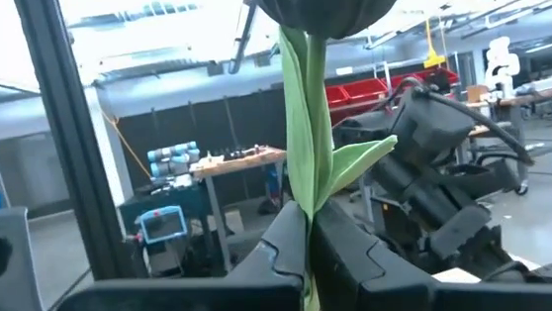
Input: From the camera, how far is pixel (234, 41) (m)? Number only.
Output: 4.393
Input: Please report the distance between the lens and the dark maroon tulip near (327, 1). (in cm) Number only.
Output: 8.1
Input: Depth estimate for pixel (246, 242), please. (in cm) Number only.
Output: 291.7
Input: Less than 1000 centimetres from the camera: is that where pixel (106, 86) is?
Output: Yes
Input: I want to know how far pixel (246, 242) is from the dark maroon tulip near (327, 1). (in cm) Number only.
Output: 296.8
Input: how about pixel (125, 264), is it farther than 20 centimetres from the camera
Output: Yes
